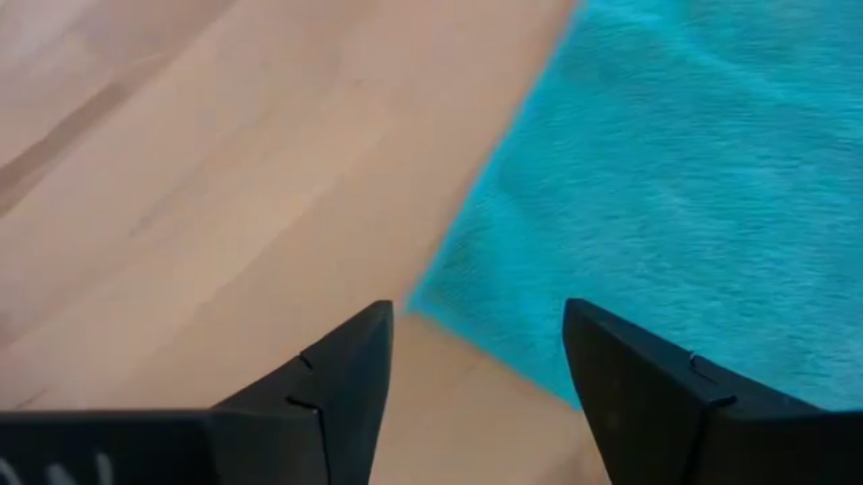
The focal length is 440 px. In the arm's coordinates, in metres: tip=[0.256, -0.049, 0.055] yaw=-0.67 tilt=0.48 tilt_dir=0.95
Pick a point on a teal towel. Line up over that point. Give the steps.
Teal towel: pixel (664, 204)
Where the gripper would land: (466, 316)
Offset right in the picture ≈ 0.080 m
Offset up in the picture ≈ 0.044 m
Picture right, in the arm's axes = (cos(yaw), sin(yaw)) = (cos(-0.67), sin(-0.67)) = (0.784, -0.621)
Picture up, in the arm's axes = (-sin(yaw), cos(yaw)) = (0.621, 0.784)
Move = offset right * picture right + offset up * picture up = 0.080 * (0.784, -0.621) + 0.044 * (0.621, 0.784) = (0.090, -0.015) m
Target = tip + move = (0.256, -0.049) + (0.090, -0.015) = (0.346, -0.064) m
Length of the move = sqrt(0.090^2 + (-0.015)^2) = 0.091 m
Lined up to begin with (within 0.02 m)? 0.091 >= 0.02, so no
